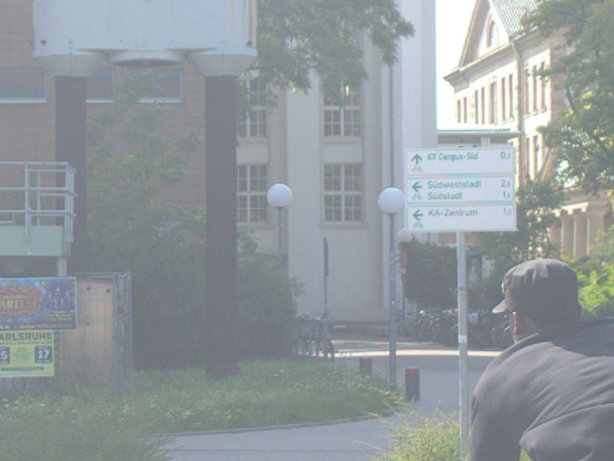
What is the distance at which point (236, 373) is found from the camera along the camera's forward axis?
1643 inches

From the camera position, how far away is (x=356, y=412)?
116ft

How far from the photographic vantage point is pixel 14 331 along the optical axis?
1351 inches

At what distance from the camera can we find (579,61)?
2505 inches

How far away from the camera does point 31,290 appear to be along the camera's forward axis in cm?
3439

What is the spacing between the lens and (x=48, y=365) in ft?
113

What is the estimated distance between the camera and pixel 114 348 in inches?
1410

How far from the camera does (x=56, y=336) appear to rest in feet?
113

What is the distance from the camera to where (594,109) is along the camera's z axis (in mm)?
63597
